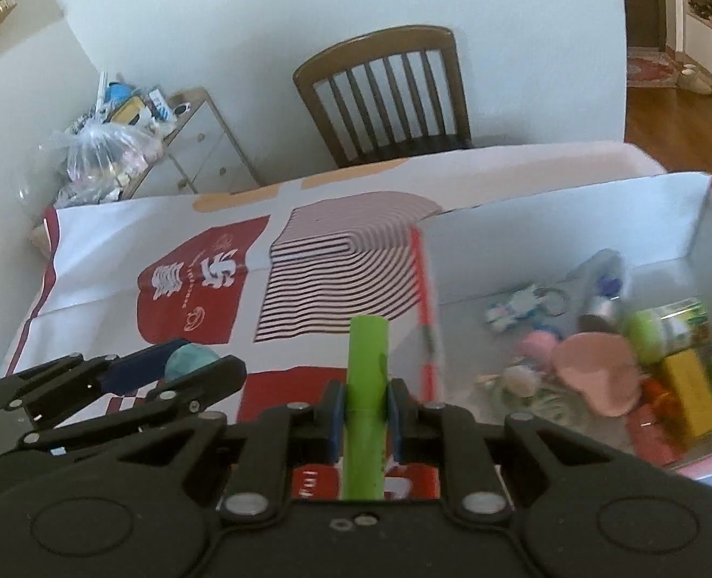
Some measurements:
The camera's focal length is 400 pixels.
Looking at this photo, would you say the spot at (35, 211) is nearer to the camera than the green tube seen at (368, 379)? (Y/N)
N
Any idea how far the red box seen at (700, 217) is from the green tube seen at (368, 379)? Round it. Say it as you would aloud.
Thirty-five centimetres
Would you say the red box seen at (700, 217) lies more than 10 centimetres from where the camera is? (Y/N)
Y
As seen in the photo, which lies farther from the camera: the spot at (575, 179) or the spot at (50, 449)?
The spot at (575, 179)
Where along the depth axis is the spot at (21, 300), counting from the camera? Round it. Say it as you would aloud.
Seventy-nine centimetres
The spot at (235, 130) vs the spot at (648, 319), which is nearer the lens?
The spot at (648, 319)
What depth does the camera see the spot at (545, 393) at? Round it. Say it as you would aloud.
Twenty-eight centimetres
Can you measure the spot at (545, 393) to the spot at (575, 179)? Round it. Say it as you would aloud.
Twenty-eight centimetres
